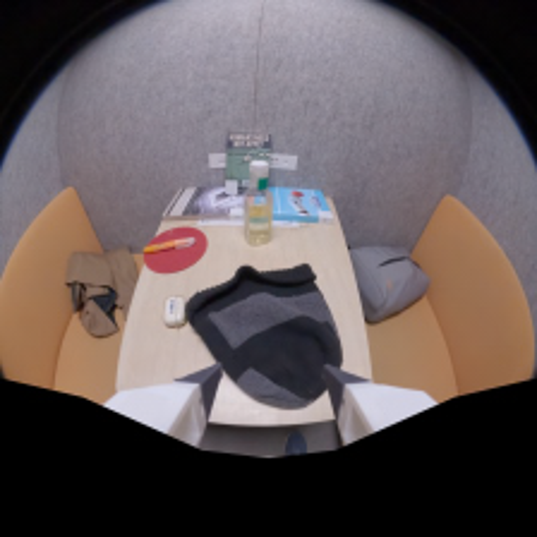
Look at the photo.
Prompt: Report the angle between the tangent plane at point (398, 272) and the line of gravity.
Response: 78°

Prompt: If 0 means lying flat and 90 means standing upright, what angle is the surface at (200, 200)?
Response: 2°

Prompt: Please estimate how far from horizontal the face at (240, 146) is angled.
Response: 63°

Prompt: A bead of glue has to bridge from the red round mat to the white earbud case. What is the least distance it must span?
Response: 10 centimeters

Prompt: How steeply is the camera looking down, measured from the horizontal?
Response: 46°

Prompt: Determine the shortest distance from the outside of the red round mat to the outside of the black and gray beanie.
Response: 13 centimeters

